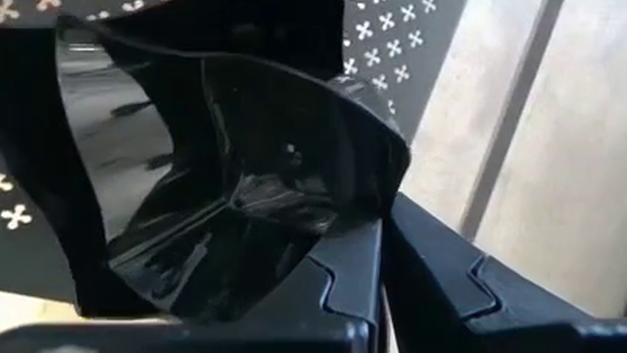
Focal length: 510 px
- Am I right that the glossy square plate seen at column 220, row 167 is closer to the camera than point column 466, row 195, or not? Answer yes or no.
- Yes
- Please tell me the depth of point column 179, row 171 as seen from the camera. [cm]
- 11.9cm
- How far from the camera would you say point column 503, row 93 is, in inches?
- 62.1in
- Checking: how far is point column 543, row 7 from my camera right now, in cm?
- 157.9cm
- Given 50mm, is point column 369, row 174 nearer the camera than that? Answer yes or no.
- No
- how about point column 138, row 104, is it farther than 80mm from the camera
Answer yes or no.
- Yes
